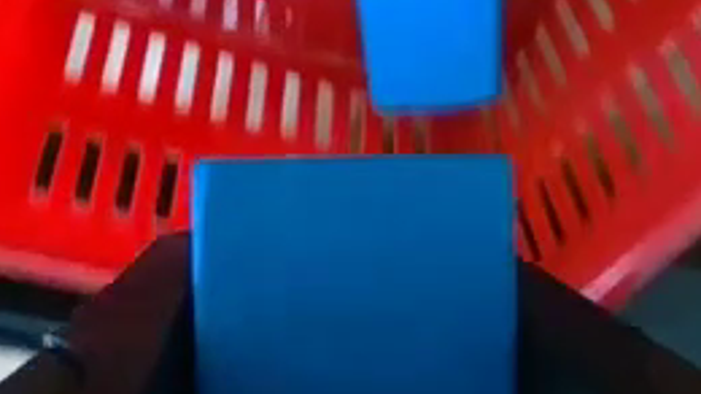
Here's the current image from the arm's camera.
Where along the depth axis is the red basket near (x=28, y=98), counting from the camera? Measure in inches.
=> about 6.1 in
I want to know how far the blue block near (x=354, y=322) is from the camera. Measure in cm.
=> about 8.2 cm
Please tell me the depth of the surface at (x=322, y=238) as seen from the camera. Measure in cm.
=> about 8.1 cm
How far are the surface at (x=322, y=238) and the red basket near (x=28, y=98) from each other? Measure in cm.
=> about 9.7 cm
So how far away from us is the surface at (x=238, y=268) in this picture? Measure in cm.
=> about 8.0 cm
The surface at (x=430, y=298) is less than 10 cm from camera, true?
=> yes
